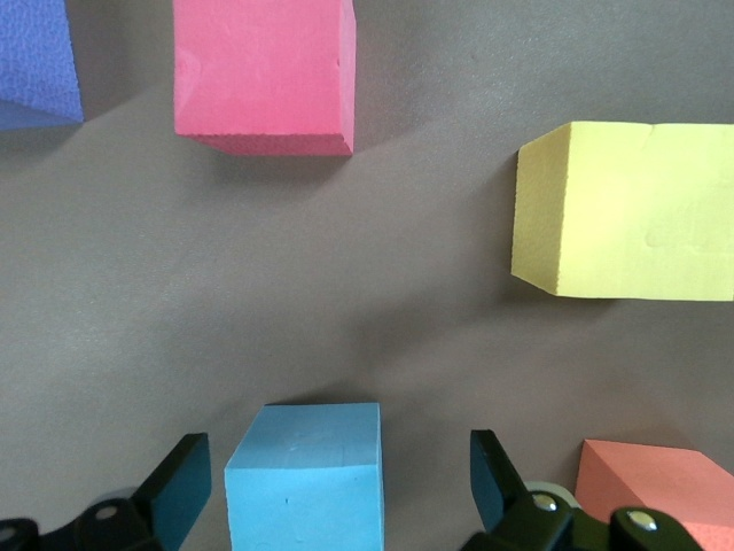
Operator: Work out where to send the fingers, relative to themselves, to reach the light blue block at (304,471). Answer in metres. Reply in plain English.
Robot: In the tool frame, the light blue block at (304,471) is offset from the fingertips by 0.014m left, 0.016m down and 0.005m forward.
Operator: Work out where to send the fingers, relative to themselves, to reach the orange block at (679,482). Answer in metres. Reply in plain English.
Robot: In the tool frame, the orange block at (679,482) is offset from the fingertips by 0.149m right, 0.035m down and 0.026m forward.
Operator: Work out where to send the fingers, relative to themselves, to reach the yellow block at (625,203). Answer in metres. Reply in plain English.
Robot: In the tool frame, the yellow block at (625,203) is offset from the fingertips by 0.099m right, 0.086m up and 0.004m back.
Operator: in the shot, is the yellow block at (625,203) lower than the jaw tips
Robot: No.
